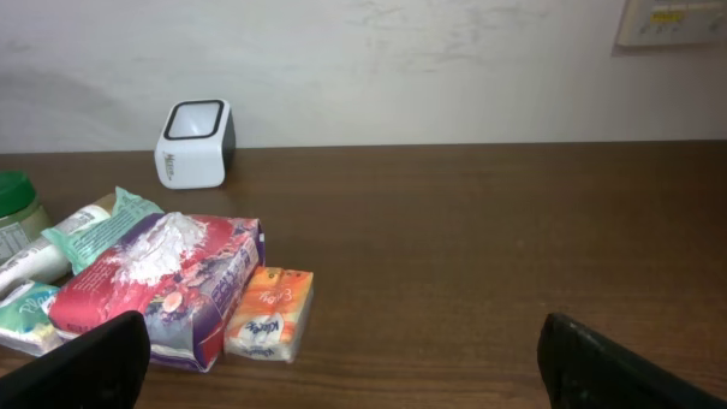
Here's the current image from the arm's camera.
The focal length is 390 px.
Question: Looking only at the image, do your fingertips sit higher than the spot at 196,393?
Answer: Yes

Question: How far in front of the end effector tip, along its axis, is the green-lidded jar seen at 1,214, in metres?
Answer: ~0.249 metres

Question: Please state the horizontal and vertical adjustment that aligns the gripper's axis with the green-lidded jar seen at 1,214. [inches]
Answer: Left by 12.7 inches, down by 4.0 inches

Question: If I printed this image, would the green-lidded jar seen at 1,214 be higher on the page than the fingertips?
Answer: Yes

